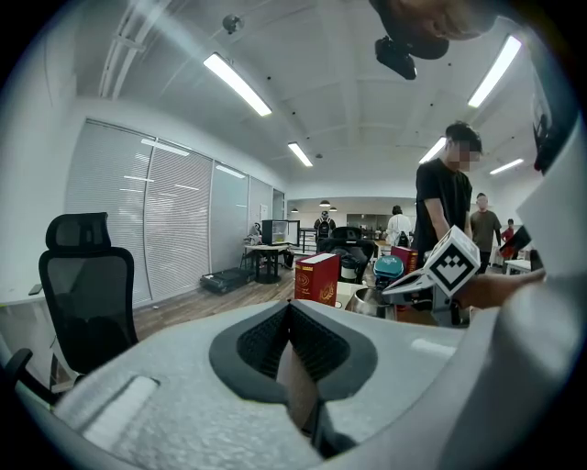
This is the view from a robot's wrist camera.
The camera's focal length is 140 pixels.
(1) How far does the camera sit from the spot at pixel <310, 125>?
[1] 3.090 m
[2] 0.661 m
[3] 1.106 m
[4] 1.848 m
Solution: [1]
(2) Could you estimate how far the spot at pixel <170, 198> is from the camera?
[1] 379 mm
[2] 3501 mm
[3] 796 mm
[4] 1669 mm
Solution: [4]
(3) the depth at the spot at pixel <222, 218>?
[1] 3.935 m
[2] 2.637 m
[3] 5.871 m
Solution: [2]
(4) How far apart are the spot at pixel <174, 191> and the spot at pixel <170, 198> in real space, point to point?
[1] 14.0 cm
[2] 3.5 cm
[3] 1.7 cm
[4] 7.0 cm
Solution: [1]
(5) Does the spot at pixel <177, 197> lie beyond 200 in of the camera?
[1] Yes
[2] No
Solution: [2]
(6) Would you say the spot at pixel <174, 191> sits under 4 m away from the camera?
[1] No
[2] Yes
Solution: [2]
